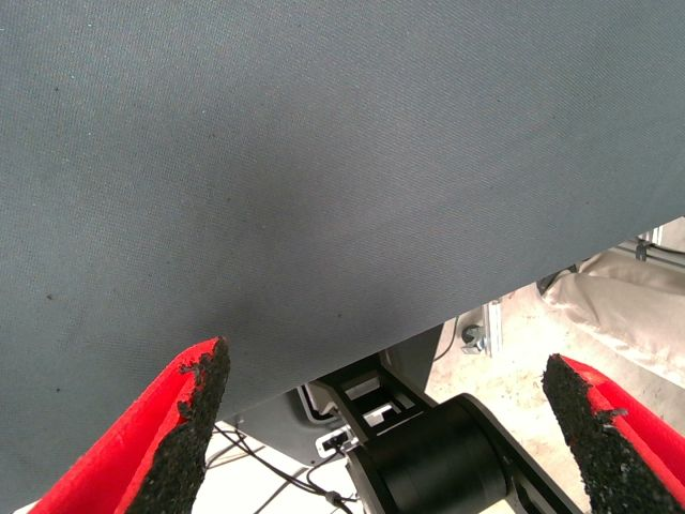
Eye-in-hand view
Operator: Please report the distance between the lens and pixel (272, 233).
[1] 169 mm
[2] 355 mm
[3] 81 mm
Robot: [1] 169 mm
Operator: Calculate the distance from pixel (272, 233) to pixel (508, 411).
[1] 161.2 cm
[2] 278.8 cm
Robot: [1] 161.2 cm
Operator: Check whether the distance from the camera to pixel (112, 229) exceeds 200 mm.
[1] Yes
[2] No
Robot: [2] No
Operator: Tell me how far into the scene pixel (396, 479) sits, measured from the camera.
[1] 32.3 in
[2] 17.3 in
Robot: [2] 17.3 in
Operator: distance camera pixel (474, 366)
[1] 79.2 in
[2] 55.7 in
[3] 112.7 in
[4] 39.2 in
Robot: [2] 55.7 in
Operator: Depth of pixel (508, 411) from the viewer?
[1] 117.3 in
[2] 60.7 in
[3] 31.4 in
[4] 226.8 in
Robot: [2] 60.7 in
